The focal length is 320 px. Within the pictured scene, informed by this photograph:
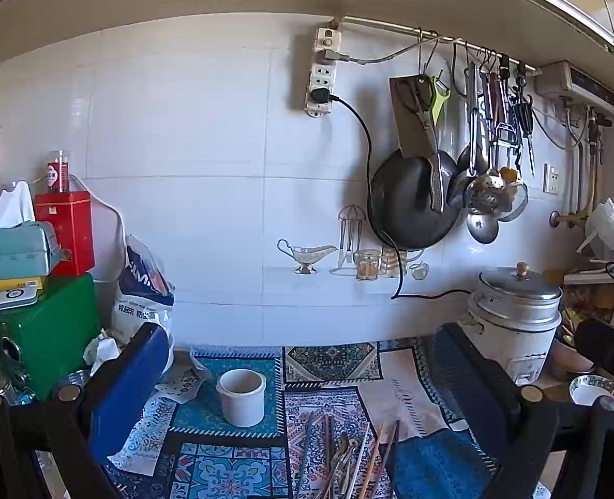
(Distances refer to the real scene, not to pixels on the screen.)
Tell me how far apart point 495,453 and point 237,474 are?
52.0 cm

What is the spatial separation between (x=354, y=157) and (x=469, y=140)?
29.7cm

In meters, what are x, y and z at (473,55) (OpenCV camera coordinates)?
(0.403, -0.460, 0.580)

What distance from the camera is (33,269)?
451 mm

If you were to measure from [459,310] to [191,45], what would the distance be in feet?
3.126

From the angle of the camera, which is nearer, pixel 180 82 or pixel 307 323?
pixel 180 82

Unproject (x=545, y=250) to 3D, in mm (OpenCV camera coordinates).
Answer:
(751, 11, 795)

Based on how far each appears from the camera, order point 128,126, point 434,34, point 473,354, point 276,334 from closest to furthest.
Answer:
1. point 473,354
2. point 434,34
3. point 128,126
4. point 276,334

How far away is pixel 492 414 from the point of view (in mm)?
70

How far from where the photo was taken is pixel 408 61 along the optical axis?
62.4 cm

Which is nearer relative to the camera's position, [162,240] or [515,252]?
[162,240]

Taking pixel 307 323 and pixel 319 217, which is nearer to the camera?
pixel 319 217

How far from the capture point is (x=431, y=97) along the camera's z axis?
0.570m

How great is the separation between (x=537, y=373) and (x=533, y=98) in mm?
749

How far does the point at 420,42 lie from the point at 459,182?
317mm

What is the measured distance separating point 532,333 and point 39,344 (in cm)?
98.0

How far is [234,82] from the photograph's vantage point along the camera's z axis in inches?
23.79

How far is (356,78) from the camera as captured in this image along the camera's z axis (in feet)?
2.057

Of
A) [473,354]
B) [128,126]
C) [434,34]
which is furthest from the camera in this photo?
[128,126]

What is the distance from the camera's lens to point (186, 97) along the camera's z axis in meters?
0.600

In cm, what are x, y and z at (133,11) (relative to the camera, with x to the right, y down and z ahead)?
(-38.3, -52.2, 47.5)

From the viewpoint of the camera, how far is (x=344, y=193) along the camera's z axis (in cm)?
69.1

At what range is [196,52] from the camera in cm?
57.5
